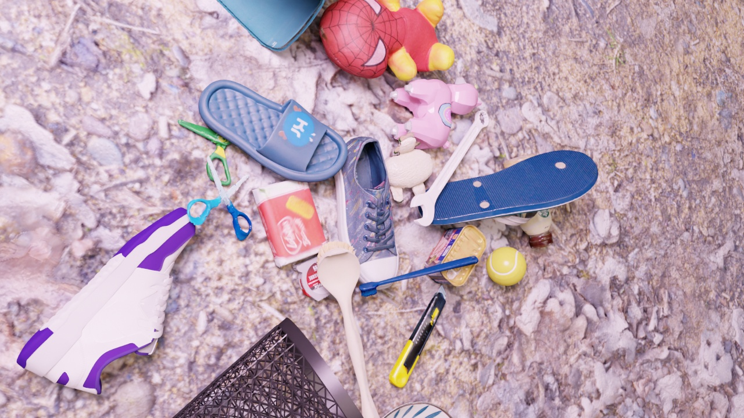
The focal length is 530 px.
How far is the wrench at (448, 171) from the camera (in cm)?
86.1
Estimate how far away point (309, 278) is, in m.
0.760
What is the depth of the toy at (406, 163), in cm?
82.9
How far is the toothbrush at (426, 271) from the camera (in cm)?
78.8
